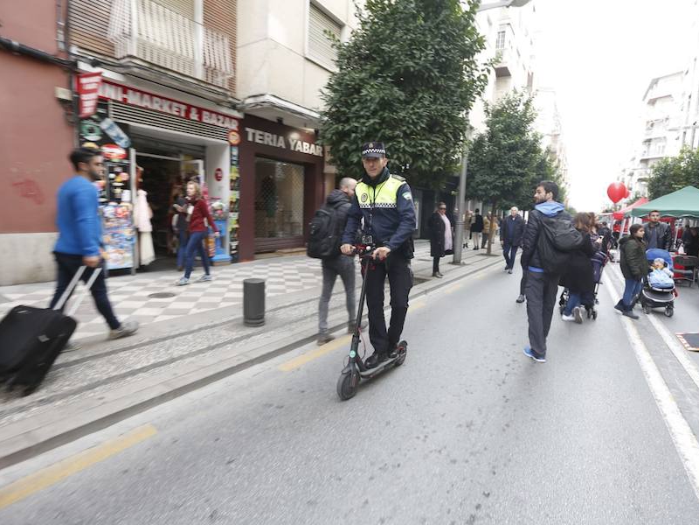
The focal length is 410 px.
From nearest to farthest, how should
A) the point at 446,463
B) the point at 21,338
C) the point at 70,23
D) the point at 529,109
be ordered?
the point at 446,463, the point at 21,338, the point at 70,23, the point at 529,109

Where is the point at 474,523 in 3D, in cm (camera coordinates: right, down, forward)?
(63, 132, 208)

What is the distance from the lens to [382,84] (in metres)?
7.54

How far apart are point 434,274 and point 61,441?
822 cm

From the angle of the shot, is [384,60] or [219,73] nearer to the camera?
[384,60]

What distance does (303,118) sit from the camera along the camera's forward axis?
1090cm

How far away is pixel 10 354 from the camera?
3080 millimetres

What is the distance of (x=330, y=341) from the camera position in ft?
16.3

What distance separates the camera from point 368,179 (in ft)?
12.0

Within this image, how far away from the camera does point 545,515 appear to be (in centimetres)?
213

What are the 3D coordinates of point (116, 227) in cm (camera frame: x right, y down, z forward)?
(-448, -68, 816)

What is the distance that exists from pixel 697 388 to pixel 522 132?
45.3 ft

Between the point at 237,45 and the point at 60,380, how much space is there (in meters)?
9.29

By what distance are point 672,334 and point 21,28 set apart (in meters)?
10.9

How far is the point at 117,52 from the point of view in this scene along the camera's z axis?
7.88m

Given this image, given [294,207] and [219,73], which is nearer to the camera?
[219,73]

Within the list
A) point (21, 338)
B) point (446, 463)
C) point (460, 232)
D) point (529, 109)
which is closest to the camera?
point (446, 463)

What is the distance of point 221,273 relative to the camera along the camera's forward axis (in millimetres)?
9046

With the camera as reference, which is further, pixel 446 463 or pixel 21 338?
pixel 21 338

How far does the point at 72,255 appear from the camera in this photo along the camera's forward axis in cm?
396

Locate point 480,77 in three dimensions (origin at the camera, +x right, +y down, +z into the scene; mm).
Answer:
(2657, -3728, 8280)

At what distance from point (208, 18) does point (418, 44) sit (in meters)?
5.24

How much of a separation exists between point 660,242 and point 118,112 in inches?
564
